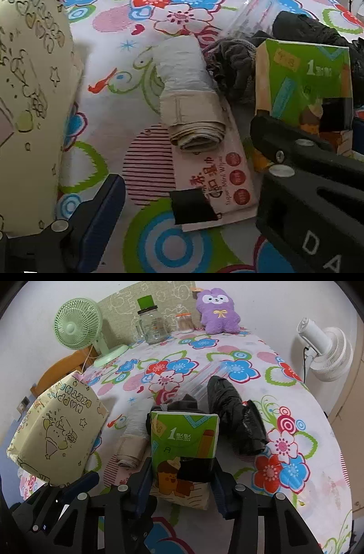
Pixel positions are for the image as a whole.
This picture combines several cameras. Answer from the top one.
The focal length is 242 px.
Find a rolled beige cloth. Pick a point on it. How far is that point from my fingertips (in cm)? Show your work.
Where the fingertips would meet: at (192, 178), depth ≈ 13.1 cm
Rolled beige cloth: at (191, 107), depth ≈ 13.3 cm
Ahead = object depth - fingertip depth = 13.3 - 13.1 = 0.2 cm
Right of the fingertips ≈ -0.1 cm
Down from the fingertips ≈ -3.9 cm
Straight-line distance = √(ahead² + right² + down²) = √(0.2² + (-0.1)² + (-3.9)²) = 3.9 cm
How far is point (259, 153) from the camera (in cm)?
12.5
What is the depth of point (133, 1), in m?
0.277
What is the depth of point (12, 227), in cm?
6.9
